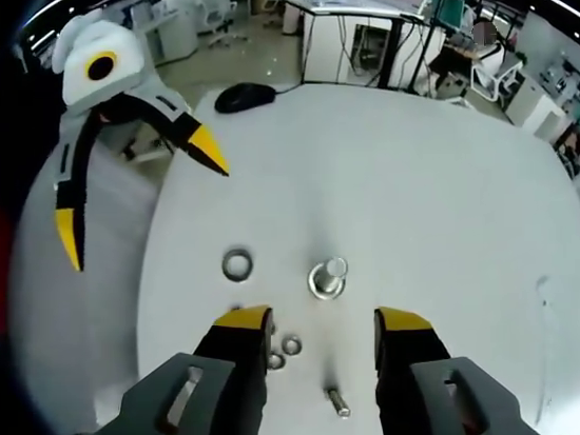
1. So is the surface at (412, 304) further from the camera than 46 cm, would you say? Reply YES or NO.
NO
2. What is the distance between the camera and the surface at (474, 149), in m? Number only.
0.312
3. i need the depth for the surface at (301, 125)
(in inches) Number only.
13.0
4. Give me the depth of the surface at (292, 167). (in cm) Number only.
28.9
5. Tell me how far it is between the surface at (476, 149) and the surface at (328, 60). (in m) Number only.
1.672
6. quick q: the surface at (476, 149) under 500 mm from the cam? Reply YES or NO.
YES
